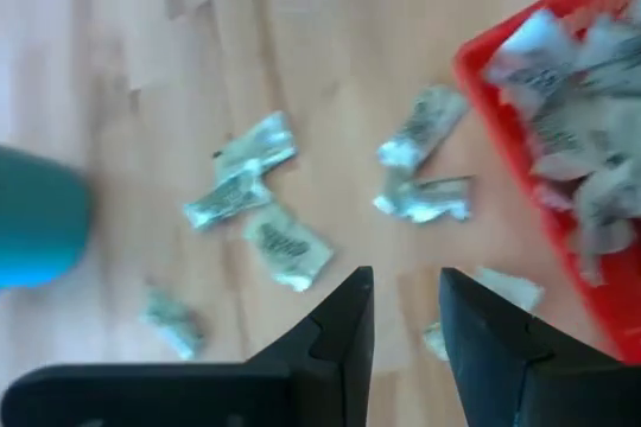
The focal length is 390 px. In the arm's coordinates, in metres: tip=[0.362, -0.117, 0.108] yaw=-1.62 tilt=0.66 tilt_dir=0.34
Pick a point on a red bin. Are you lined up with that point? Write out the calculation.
Red bin: pixel (582, 178)
Going straight down, the gripper lands at: (446, 299)
Offset right in the picture ~ 0.064 m
Offset up in the picture ~ 0.048 m
Picture right, in the arm's axes = (cos(yaw), sin(yaw)) = (cos(-1.62), sin(-1.62)) = (-0.049, -0.999)
Picture up, in the arm's axes = (-sin(yaw), cos(yaw)) = (0.999, -0.049)
Move = offset right * picture right + offset up * picture up = 0.064 * (-0.049, -0.999) + 0.048 * (0.999, -0.049) = (0.045, -0.066) m
New position = tip + move = (0.362, -0.117) + (0.045, -0.066) = (0.407, -0.183) m
Length of the move = sqrt(0.045**2 + (-0.066)**2) = 0.080 m
Lined up (within 0.02 m)? 0.080 >= 0.02, so no
